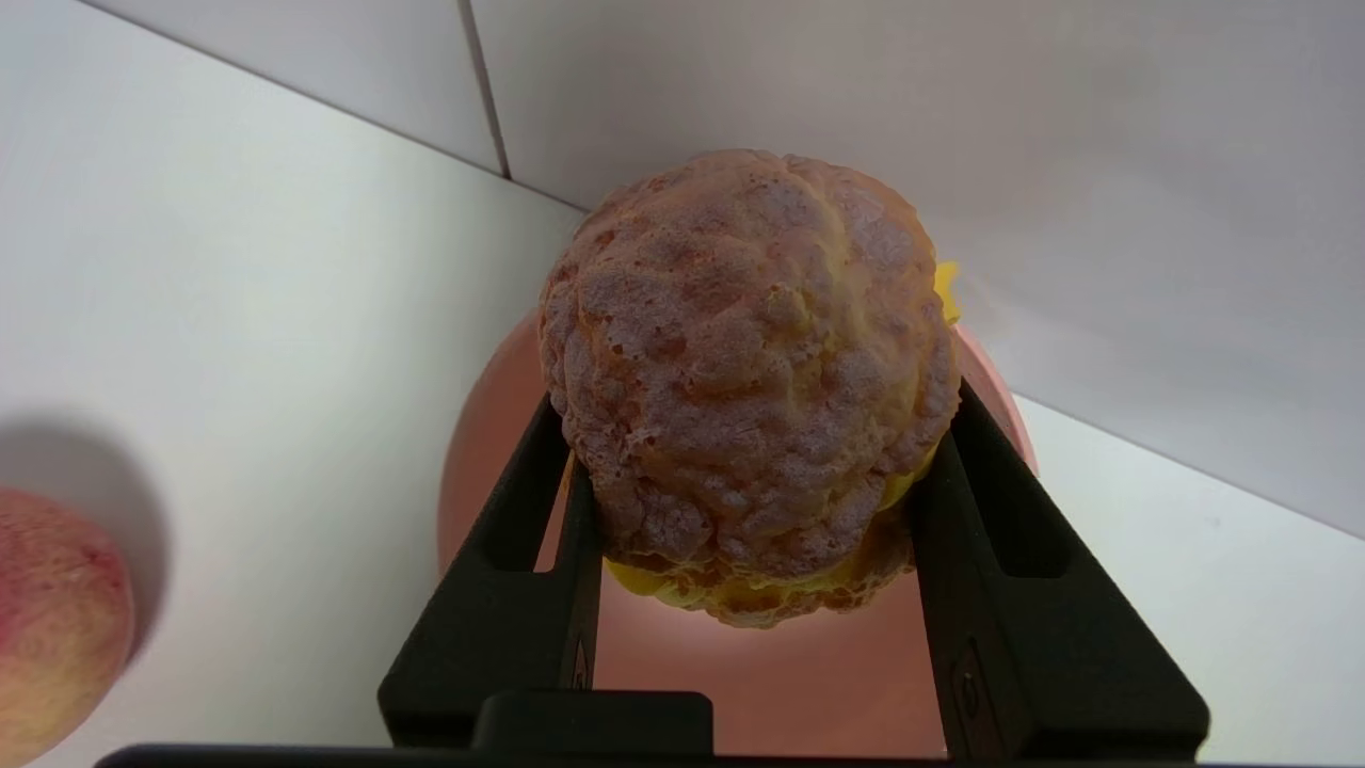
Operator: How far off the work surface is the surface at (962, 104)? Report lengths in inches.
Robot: 5.2 inches
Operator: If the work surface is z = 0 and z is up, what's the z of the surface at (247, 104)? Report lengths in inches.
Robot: 0.0 inches
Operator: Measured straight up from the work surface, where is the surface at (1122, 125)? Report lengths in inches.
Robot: 5.7 inches
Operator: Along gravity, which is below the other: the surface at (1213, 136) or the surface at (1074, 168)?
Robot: the surface at (1074, 168)
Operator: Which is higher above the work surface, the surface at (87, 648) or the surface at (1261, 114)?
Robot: the surface at (1261, 114)
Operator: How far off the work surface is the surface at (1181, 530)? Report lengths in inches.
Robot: 0.0 inches
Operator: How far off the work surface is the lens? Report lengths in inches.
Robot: 9.9 inches
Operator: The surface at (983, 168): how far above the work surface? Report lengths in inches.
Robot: 4.6 inches
